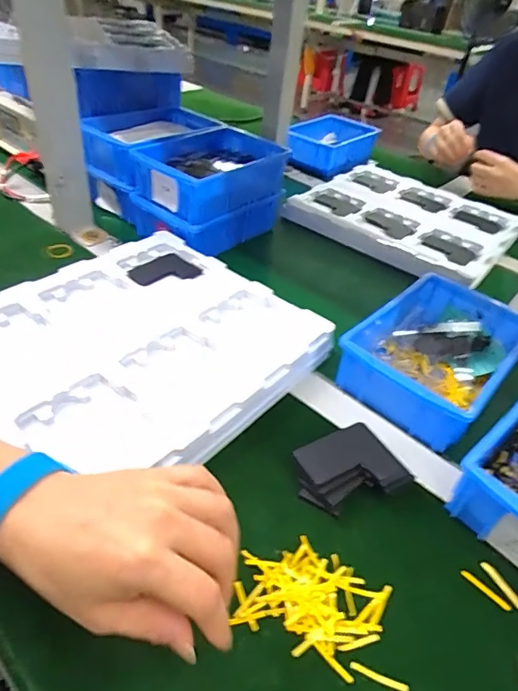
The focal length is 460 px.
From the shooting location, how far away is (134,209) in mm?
658

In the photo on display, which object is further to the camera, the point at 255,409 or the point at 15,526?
the point at 255,409

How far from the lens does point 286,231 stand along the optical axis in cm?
72.5

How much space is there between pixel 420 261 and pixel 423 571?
44.5cm

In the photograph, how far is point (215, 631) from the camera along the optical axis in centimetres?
24.0

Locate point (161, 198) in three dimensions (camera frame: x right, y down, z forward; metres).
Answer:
(-0.130, -0.195, 0.605)

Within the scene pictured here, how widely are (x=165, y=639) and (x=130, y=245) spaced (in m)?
0.44

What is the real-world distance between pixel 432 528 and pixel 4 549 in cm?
30.6

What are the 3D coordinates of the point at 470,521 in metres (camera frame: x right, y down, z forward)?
(0.167, 0.139, 0.376)

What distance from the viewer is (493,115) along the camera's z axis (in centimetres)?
108.7

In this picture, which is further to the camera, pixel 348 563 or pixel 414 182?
pixel 414 182

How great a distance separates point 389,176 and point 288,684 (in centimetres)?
85.2

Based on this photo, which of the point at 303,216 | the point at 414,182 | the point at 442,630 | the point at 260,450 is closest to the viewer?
the point at 442,630

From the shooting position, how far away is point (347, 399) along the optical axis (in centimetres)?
47.9

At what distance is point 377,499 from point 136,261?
1.247ft

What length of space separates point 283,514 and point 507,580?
171 mm

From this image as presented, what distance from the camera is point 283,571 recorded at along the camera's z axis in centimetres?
33.5

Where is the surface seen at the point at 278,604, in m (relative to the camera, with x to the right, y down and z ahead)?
(0.013, 0.174, 0.319)

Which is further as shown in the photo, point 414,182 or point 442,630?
point 414,182

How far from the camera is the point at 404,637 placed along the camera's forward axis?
0.32 m

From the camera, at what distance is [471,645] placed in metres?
0.32

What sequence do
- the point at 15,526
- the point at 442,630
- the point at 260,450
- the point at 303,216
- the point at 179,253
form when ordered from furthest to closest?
the point at 303,216 → the point at 179,253 → the point at 260,450 → the point at 442,630 → the point at 15,526

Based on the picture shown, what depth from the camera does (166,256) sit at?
58.3 cm
